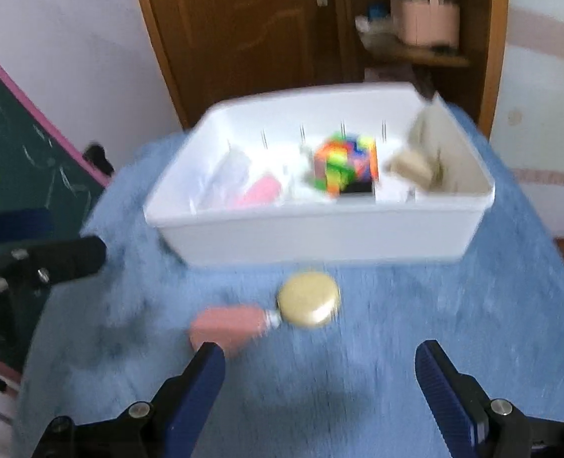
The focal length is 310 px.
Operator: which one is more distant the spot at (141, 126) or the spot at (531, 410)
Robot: the spot at (141, 126)
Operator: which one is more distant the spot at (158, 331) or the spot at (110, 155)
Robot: the spot at (110, 155)
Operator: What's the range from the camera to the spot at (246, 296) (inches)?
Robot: 11.1 inches
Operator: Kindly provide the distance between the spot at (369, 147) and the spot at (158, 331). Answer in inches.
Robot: 11.4 inches
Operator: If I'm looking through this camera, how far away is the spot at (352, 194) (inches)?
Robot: 11.0 inches
